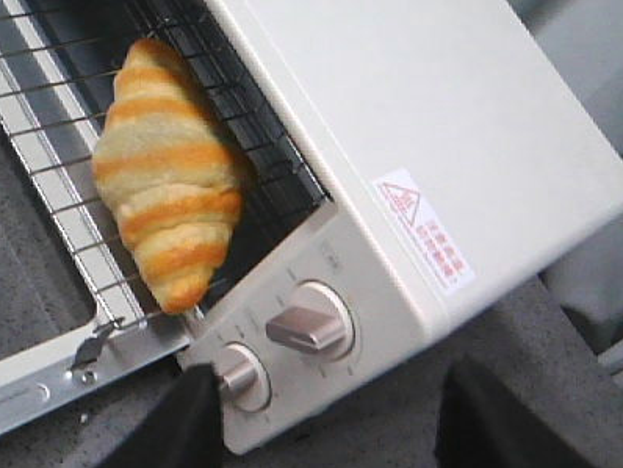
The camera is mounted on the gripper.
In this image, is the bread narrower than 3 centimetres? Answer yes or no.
no
